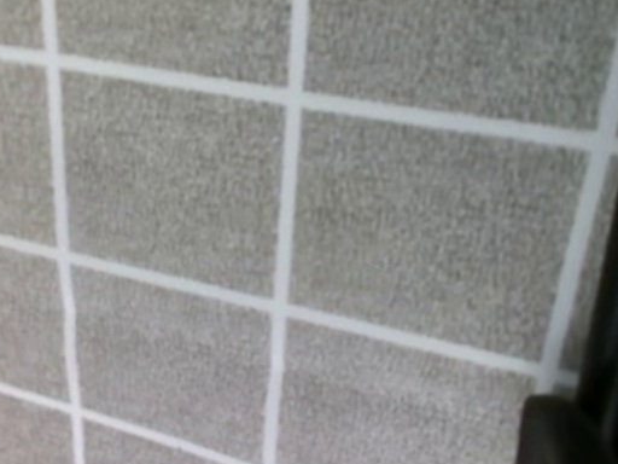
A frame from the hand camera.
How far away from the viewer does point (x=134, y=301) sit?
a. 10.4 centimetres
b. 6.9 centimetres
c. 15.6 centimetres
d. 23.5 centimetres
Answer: c
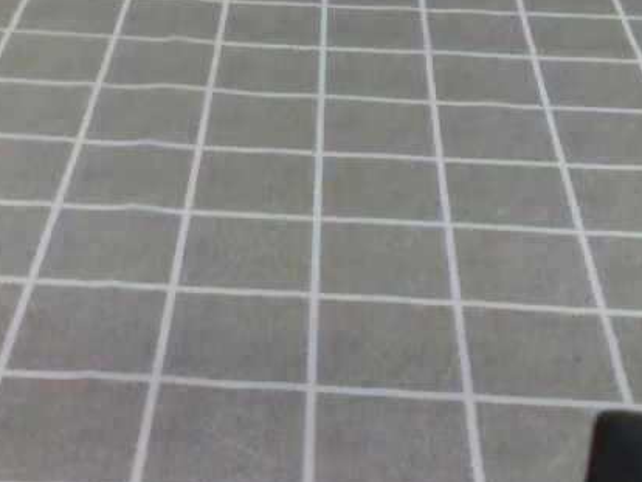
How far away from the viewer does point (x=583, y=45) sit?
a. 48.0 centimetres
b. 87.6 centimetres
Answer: a
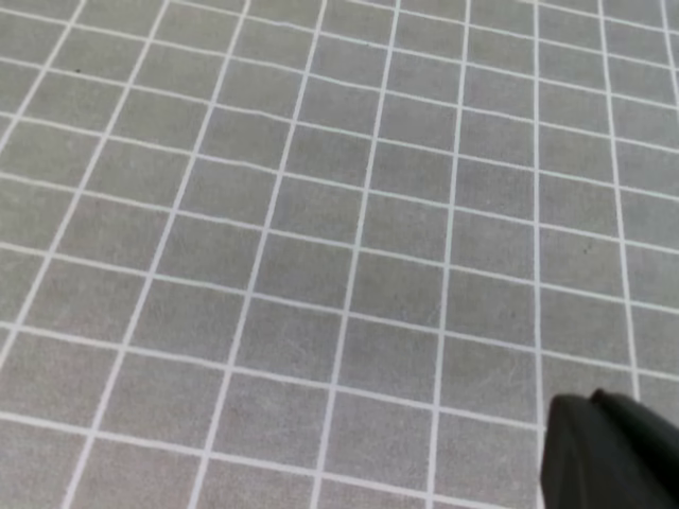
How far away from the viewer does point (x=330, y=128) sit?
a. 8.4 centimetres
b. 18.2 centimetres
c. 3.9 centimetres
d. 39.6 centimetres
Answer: d
